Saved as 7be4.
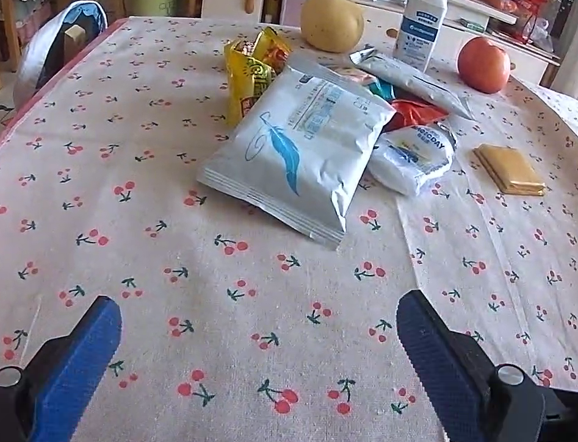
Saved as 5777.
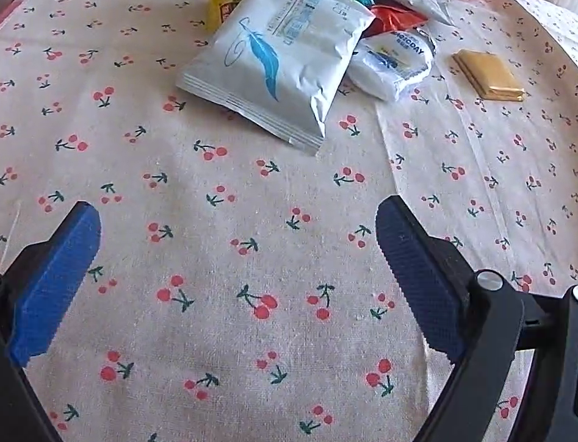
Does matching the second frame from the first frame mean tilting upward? no
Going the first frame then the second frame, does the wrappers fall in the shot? no
